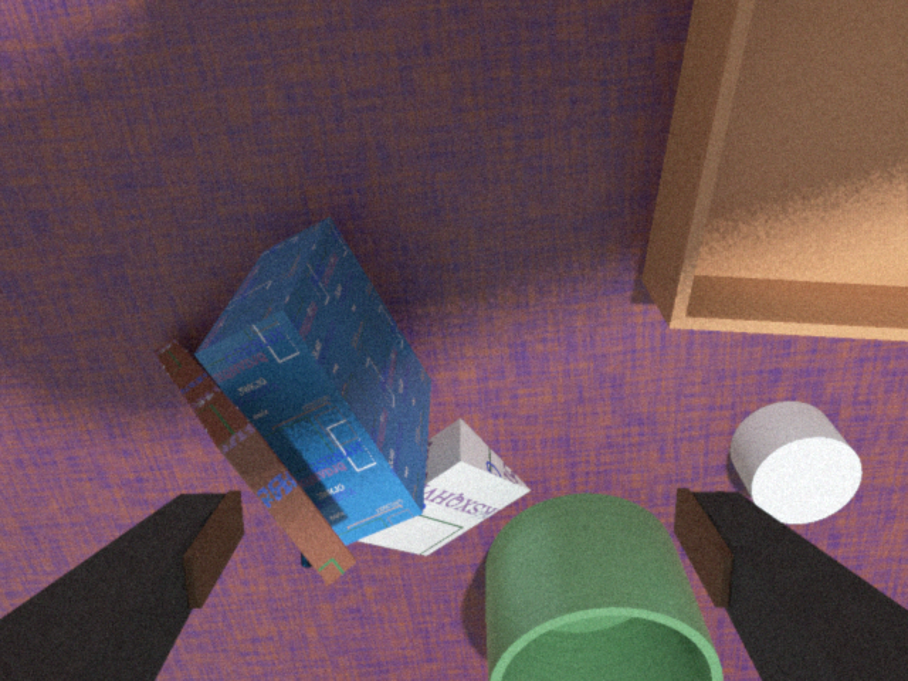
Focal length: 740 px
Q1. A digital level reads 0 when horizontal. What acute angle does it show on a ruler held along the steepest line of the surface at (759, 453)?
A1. 89 degrees

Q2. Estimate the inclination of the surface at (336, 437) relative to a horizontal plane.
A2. 0 degrees

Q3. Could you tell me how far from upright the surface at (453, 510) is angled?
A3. 58 degrees

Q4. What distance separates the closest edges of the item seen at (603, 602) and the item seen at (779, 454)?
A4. 1.9 inches

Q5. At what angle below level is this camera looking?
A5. 63 degrees

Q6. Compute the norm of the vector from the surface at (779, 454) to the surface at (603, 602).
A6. 4.2 inches

